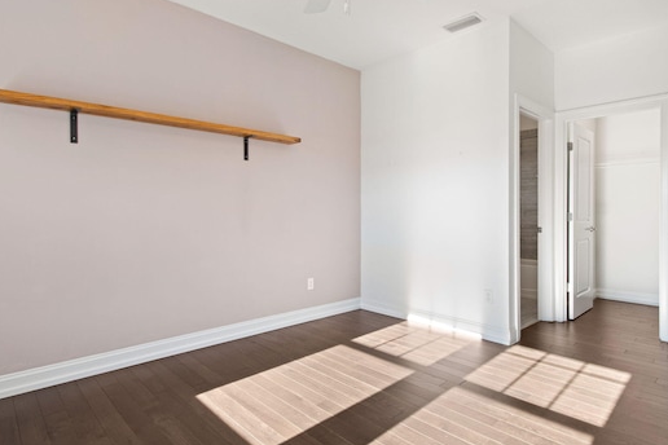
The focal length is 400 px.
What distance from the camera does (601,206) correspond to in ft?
16.9

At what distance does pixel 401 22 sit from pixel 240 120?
1.68 m

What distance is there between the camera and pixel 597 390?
248cm

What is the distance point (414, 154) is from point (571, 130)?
65.4 inches

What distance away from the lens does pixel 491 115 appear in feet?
11.5

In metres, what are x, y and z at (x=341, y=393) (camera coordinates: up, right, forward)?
(-1.09, 0.05, 2.51)

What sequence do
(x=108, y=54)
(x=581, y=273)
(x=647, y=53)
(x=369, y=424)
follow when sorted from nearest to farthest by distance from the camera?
(x=369, y=424) → (x=108, y=54) → (x=647, y=53) → (x=581, y=273)

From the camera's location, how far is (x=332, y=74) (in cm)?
444

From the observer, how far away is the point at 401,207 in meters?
4.30

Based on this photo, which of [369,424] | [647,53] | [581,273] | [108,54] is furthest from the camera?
[581,273]

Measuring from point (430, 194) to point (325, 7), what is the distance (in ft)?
6.94

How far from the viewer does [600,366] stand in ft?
9.36

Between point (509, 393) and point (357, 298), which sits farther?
point (357, 298)

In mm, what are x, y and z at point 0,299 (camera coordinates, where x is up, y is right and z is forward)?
(-485, -2089, 2546)

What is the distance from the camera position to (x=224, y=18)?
3.49 meters

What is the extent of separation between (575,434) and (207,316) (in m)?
2.77

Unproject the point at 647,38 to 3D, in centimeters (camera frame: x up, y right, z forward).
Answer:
(166, 283, 350)

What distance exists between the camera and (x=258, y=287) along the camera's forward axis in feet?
12.5

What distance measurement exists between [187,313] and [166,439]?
1.38 m

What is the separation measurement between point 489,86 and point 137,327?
3.55m

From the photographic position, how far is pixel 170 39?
3233 millimetres

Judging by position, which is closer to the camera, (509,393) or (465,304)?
(509,393)

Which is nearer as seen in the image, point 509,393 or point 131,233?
point 509,393
